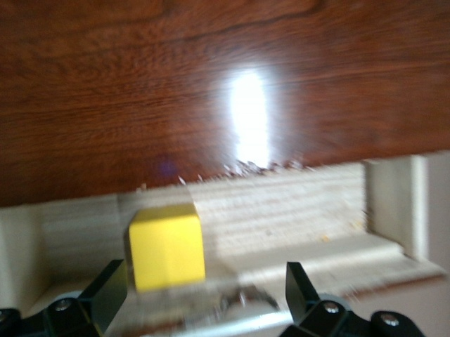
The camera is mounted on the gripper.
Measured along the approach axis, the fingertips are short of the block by 3.0 centimetres.
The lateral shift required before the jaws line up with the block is 3.2 centimetres left.
